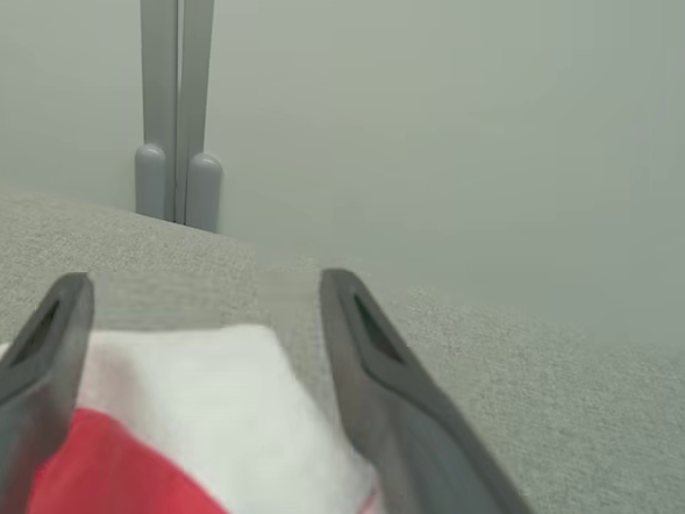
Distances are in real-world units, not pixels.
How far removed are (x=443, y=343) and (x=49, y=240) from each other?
0.733 feet

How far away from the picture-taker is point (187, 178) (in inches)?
26.08

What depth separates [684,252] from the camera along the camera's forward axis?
67.0 centimetres

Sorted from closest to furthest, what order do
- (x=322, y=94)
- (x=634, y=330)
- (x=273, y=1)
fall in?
(x=273, y=1) < (x=322, y=94) < (x=634, y=330)

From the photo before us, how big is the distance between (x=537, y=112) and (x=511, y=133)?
0.028m

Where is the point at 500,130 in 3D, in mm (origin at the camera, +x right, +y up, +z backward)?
(146, 121, -602)

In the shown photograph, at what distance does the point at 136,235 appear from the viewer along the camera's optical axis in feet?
1.095

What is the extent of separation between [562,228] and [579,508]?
0.446 metres

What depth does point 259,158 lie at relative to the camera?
64.2 cm

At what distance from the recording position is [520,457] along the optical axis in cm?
26.9

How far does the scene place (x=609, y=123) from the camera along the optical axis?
0.590 meters

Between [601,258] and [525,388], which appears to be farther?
[601,258]

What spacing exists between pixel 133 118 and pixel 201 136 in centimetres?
8.4

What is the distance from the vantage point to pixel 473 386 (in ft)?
0.973

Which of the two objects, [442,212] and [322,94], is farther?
[442,212]

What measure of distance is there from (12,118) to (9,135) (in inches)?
1.12

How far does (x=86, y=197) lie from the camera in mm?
691

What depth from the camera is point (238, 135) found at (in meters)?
0.626

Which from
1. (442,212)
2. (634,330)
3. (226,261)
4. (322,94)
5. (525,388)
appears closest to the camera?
(525,388)

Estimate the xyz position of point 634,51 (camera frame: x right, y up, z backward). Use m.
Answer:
(0.238, 0.172, -0.549)

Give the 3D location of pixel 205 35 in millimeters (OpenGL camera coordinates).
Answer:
(-134, 224, -560)

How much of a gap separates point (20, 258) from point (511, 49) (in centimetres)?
45.5

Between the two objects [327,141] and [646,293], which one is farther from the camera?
[646,293]
